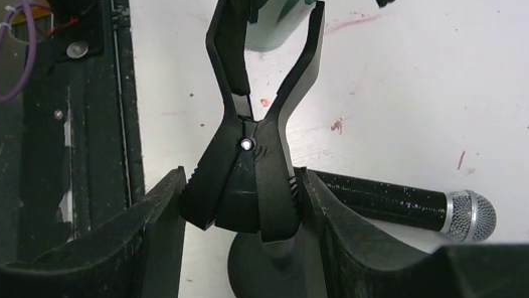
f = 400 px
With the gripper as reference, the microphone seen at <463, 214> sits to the right.
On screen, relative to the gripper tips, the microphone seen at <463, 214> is lower.
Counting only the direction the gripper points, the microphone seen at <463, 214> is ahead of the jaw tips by 91 millimetres.
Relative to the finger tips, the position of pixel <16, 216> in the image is lower.
